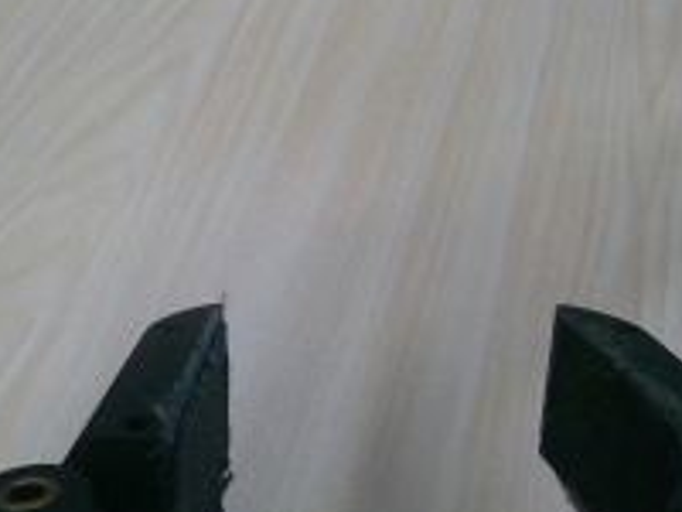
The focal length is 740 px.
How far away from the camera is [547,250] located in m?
0.22

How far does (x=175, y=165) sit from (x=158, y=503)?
7.47 inches

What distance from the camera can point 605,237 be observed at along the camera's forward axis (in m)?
0.23

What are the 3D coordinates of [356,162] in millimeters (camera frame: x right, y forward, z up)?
(5, 249, 30)

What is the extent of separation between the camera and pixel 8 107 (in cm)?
27.1

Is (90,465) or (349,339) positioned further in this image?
(349,339)

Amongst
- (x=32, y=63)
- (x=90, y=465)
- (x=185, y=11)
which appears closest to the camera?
(x=90, y=465)

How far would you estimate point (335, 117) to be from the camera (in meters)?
0.26

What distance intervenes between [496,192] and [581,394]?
15.1cm

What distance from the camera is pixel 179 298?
0.21 m

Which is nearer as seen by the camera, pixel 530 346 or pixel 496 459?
pixel 496 459

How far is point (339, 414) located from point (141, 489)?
11.9cm

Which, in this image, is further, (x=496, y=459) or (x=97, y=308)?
(x=97, y=308)

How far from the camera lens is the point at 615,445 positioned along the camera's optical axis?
0.09 metres

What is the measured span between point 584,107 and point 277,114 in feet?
0.35

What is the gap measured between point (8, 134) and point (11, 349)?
3.71 inches

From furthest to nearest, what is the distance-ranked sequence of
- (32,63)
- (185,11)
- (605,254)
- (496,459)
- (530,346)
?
(185,11), (32,63), (605,254), (530,346), (496,459)

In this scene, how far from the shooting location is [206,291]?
0.703 ft

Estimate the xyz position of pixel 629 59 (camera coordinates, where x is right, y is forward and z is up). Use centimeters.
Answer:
(10.7, 28.3, 7.2)

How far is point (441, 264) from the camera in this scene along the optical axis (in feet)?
0.72

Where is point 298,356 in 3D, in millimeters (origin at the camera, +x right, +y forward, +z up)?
(-12, 199, -27)

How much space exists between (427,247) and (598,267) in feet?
0.16

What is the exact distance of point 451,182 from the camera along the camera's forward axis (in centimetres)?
24.2
